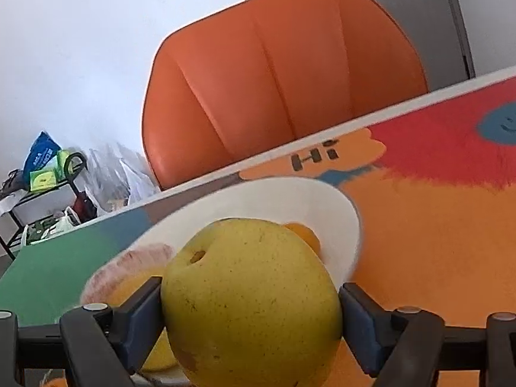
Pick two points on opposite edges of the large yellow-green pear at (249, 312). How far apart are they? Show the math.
True size ≈ 4.8 cm
Edges: (168, 332), (336, 292)
Apparent size = √((336 - 168)² + (332 - 292)²) = 173 px
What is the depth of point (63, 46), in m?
1.81
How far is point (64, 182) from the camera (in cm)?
186.0
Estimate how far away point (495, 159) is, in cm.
33.2
